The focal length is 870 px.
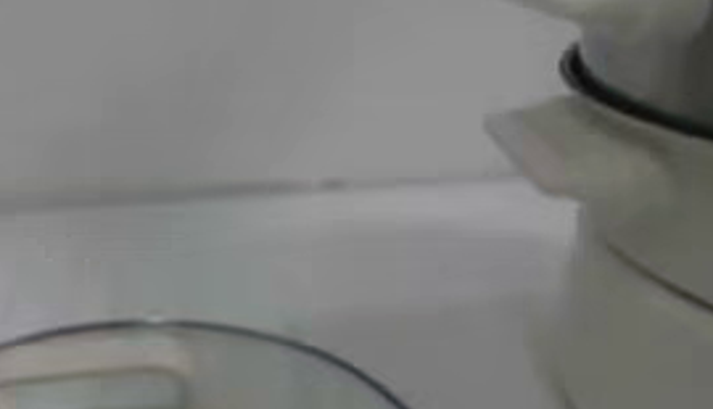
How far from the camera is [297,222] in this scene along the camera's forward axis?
2.022 ft

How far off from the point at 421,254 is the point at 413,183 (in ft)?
0.43

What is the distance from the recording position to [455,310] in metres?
0.50

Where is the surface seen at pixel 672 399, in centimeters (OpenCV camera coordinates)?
(10.7, 6.8, 32.2)

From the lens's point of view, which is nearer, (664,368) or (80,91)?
(664,368)

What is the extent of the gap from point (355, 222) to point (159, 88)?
6.83 inches

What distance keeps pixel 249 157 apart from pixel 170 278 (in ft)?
0.51

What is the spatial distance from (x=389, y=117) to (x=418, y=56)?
0.05m

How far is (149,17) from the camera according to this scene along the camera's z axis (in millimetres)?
608

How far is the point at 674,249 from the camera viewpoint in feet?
1.02

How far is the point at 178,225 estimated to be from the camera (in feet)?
2.00

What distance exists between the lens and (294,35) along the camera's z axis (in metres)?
0.63

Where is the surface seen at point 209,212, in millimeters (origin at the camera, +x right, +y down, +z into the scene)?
(-109, 6, 633)

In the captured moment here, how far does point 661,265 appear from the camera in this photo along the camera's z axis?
1.043 feet

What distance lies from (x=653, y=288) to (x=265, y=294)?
245mm

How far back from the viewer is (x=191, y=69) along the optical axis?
627 millimetres

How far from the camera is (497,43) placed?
2.161 feet

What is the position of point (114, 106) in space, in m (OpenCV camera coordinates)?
(-0.180, -0.073, 0.628)

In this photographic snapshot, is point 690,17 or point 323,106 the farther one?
point 323,106

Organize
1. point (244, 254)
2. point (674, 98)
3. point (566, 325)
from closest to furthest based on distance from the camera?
point (674, 98) → point (566, 325) → point (244, 254)

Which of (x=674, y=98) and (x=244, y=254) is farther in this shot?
(x=244, y=254)

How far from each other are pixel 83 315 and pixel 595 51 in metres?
0.30

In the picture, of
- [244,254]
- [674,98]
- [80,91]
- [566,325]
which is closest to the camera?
[674,98]
